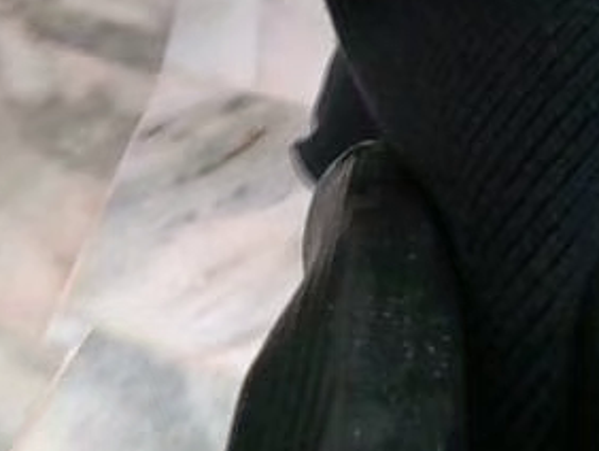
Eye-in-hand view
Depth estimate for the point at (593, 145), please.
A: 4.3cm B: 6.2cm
B: 6.2cm
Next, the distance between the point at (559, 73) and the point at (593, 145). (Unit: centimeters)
0.6cm
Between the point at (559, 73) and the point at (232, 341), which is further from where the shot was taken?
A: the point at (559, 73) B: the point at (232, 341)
B: the point at (232, 341)
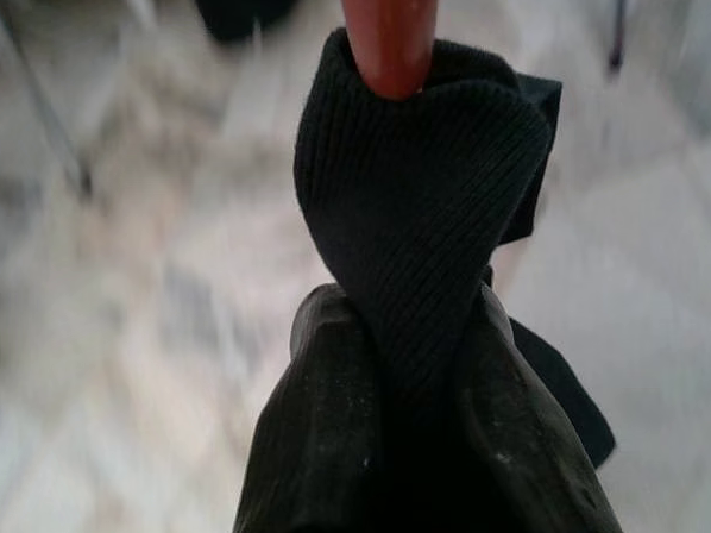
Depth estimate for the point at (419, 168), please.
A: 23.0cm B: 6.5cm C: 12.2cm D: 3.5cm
B: 6.5cm
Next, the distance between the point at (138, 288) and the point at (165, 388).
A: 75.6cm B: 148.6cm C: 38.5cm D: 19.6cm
D: 19.6cm
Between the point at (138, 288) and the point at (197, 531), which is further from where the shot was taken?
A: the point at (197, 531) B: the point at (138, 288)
B: the point at (138, 288)
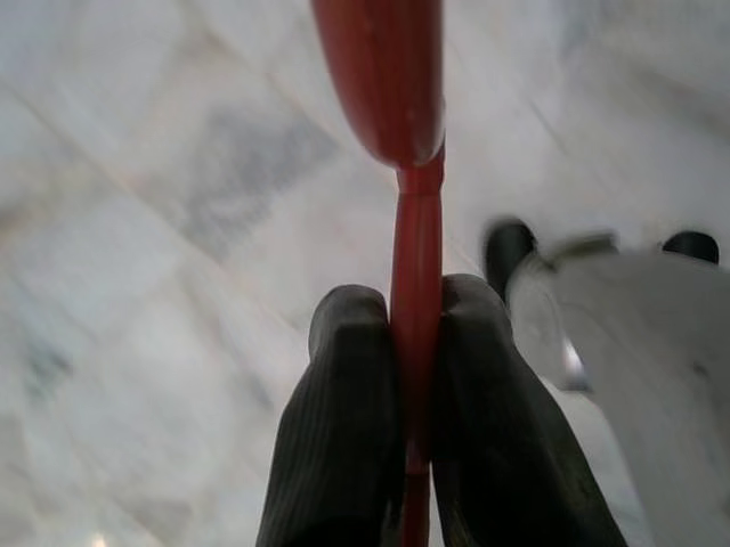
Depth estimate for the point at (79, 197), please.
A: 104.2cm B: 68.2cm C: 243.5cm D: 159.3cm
B: 68.2cm
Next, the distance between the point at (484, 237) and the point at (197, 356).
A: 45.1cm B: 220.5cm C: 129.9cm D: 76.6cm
A: 45.1cm
